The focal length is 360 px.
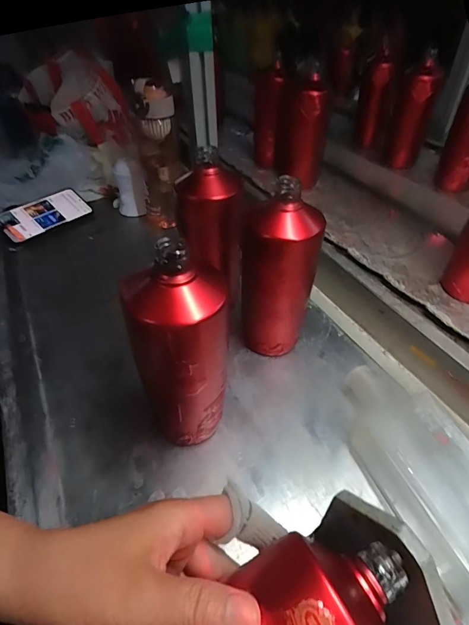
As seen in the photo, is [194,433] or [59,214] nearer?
[194,433]

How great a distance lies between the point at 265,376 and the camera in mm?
451

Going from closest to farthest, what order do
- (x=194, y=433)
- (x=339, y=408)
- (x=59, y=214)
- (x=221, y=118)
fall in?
(x=194, y=433)
(x=339, y=408)
(x=59, y=214)
(x=221, y=118)

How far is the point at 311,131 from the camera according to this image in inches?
29.33

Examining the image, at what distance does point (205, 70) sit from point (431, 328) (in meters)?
0.57

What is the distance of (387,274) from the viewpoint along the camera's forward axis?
562 mm

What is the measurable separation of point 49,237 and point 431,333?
27.45 inches

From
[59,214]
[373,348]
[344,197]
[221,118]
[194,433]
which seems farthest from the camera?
[221,118]

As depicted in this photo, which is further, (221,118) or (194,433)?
(221,118)

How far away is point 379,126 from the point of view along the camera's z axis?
2.998ft

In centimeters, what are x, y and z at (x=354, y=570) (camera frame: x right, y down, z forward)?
(6.8, 14.5, 20.4)

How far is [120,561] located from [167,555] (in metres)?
0.03

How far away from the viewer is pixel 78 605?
0.551ft

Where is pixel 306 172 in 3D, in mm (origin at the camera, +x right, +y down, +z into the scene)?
(159, -307, 796)

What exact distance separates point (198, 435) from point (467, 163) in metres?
0.78

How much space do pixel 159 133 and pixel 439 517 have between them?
2.376ft

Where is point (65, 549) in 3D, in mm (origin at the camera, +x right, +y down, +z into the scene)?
(-89, 125, 191)

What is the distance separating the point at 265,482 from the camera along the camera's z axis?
14.07 inches

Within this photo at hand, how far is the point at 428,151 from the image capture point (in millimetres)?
891

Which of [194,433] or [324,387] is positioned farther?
[324,387]

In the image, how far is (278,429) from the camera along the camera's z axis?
0.40m

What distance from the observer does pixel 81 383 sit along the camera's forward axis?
0.42 metres

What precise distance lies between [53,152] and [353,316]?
2.471 ft
